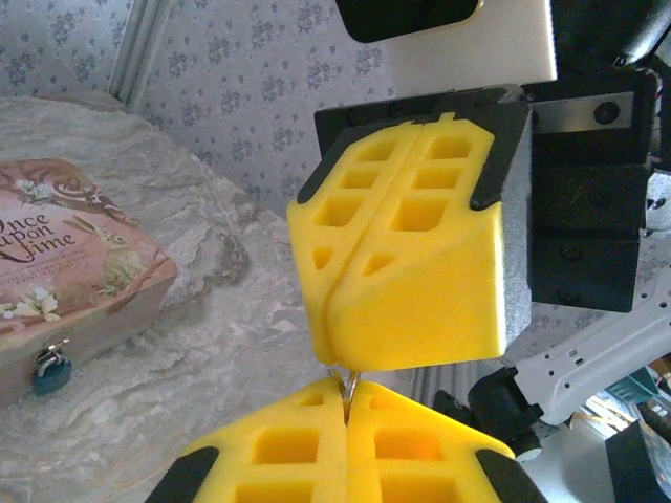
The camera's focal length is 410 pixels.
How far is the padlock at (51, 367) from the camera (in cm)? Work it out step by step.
Physical span ≈ 2.5 cm
Opposite edges: (35, 367), (71, 367)
Span in the image = 71 - 35 = 36 px
Depth = focal length · physical span / span in the image = 410 · 2.5 / 36 = 28.5 cm
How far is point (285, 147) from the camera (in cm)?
75.2
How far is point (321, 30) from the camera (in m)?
0.66
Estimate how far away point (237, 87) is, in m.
0.73
